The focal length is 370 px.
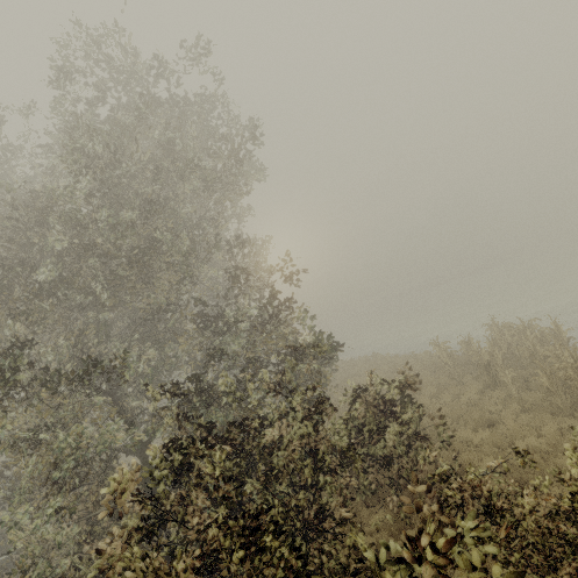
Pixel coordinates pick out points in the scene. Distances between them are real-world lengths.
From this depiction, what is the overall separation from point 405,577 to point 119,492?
2962mm

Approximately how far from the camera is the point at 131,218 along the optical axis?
358 inches

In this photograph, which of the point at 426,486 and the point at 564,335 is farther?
the point at 564,335

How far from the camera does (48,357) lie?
895 centimetres

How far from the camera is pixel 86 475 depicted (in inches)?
315

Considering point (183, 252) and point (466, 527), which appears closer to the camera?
point (466, 527)

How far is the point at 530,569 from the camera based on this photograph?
5.05 meters

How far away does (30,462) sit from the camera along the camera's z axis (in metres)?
6.41

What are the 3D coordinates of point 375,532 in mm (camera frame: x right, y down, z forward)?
(2010, 5793, 9480)

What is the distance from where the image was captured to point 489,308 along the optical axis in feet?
113

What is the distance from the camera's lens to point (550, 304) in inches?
1069

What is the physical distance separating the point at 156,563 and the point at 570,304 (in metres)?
28.8

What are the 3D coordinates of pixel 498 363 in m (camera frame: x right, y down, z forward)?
(8.13, 2.85, 15.52)

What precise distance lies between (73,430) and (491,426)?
12127 millimetres

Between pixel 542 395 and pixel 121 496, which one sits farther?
pixel 542 395

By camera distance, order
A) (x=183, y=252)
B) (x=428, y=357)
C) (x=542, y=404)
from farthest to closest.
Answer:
(x=428, y=357) → (x=542, y=404) → (x=183, y=252)

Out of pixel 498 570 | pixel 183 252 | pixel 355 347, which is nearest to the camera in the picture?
pixel 498 570

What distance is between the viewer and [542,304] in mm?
28144

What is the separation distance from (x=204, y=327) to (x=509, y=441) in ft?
30.1

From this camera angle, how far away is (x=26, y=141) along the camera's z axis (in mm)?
13561
